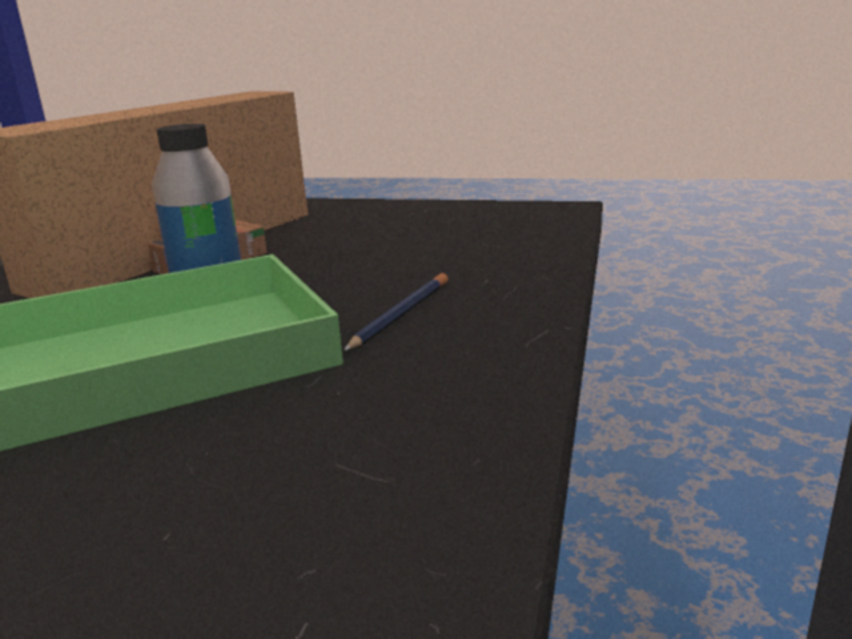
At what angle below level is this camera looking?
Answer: 23°.
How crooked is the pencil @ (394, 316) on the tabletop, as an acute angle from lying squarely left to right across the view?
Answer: 63°.
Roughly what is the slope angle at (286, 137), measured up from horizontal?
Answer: 90°.
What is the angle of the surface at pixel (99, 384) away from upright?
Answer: 0°.
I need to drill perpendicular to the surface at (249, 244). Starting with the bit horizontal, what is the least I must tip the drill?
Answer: 0°.
